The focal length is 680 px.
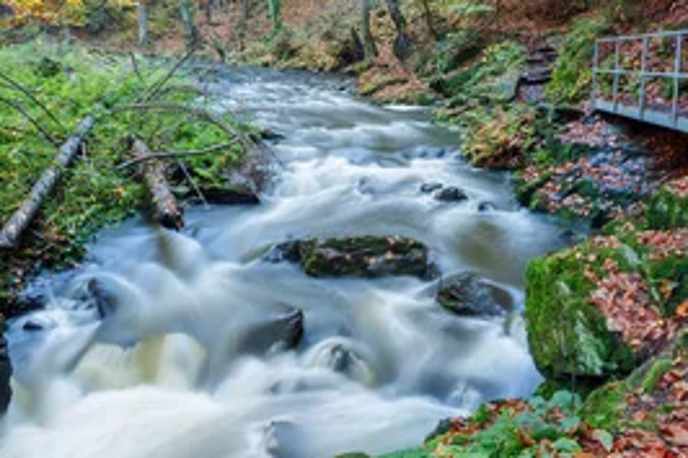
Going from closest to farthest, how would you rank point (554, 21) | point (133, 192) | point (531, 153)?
1. point (133, 192)
2. point (531, 153)
3. point (554, 21)

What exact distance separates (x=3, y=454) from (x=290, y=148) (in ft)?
26.1

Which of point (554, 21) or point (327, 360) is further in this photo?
point (554, 21)

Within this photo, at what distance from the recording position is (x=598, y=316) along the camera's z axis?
5038 millimetres

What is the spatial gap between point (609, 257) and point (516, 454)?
2.80 m

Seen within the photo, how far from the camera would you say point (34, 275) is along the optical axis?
7.26 metres

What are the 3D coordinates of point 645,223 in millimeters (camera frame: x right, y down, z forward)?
(3091, -86, 7127)

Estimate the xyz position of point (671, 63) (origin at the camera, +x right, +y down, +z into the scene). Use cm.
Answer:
(519, -268, 1078)

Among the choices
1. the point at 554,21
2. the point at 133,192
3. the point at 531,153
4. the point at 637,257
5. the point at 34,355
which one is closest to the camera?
the point at 637,257

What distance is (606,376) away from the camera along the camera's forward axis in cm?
497

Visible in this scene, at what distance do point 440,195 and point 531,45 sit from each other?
6786 millimetres

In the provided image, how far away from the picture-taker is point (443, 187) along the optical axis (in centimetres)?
1017

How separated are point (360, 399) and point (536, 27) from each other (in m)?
12.4

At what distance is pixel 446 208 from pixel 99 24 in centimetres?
2613

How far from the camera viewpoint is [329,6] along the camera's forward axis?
28.0 m

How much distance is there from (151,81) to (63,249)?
6.65 m

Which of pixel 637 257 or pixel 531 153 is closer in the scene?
pixel 637 257

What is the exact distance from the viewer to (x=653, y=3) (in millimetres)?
11939

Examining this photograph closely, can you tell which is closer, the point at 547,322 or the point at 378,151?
the point at 547,322

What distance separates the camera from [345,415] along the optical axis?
597 cm

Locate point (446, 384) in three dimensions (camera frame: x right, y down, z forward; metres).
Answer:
(0.91, 1.37, 6.33)

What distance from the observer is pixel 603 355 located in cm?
496

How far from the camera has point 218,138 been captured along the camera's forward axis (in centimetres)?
1082
